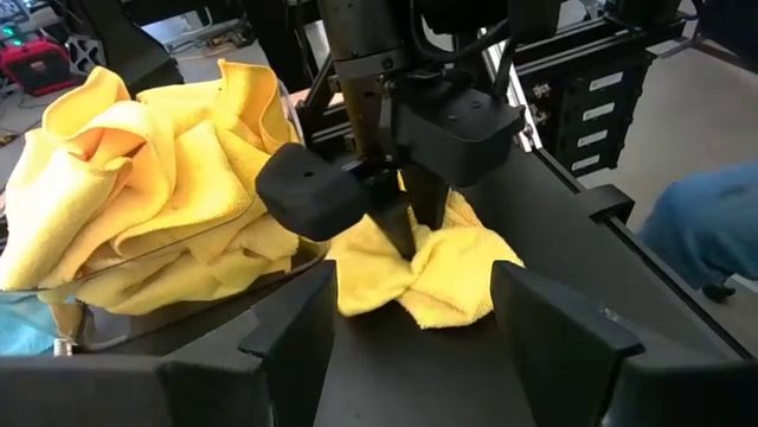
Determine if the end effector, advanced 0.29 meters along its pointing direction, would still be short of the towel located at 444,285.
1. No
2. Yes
1. No

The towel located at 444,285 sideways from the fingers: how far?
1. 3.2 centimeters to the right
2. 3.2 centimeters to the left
1. 3.2 centimeters to the right

